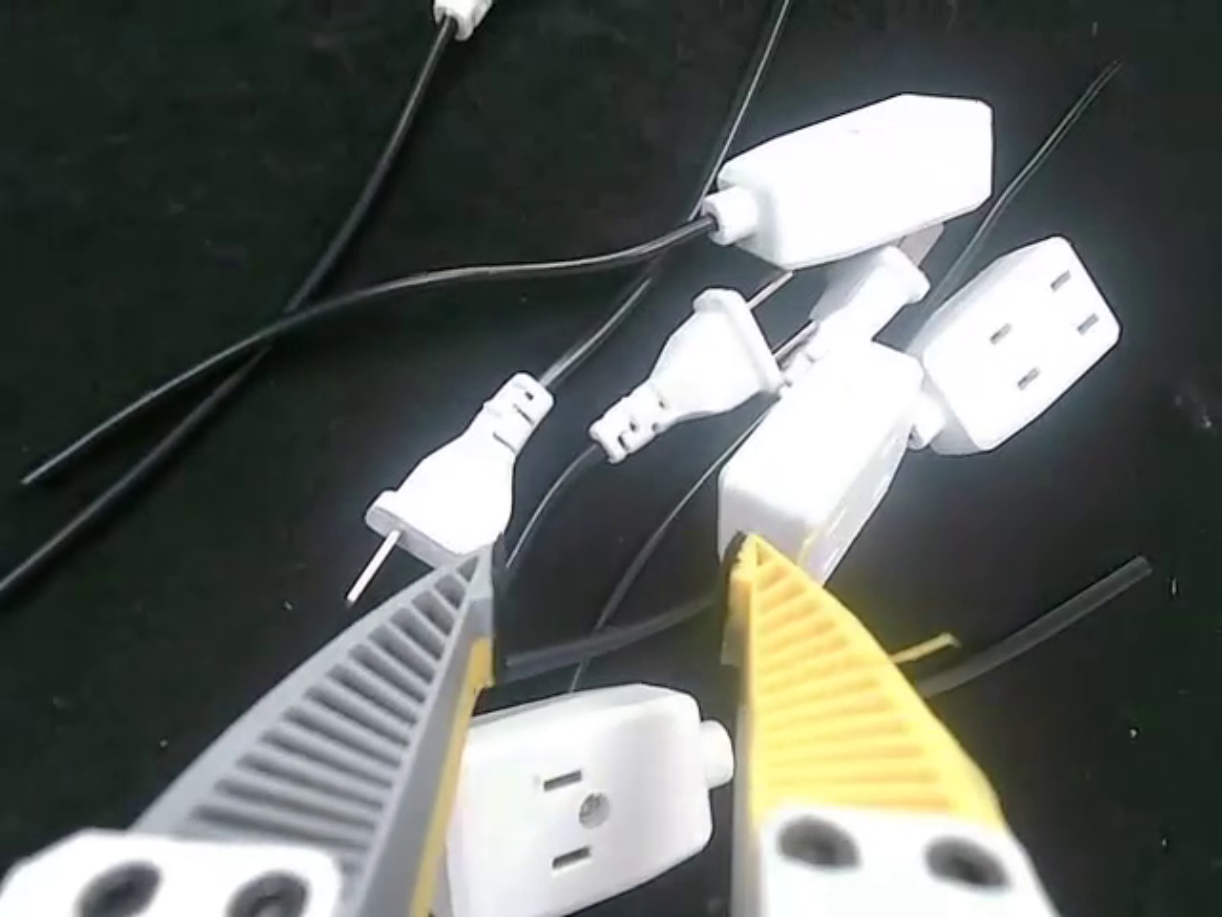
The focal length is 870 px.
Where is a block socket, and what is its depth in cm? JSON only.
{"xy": [1012, 344], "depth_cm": 18.8}
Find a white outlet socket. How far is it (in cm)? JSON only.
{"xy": [575, 805], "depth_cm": 13.8}
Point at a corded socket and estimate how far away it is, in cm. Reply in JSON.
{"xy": [860, 182], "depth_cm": 16.7}
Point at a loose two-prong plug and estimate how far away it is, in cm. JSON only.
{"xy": [449, 505], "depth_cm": 15.1}
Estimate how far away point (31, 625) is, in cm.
13.9
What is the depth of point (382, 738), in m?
0.090
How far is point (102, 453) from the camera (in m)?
0.144
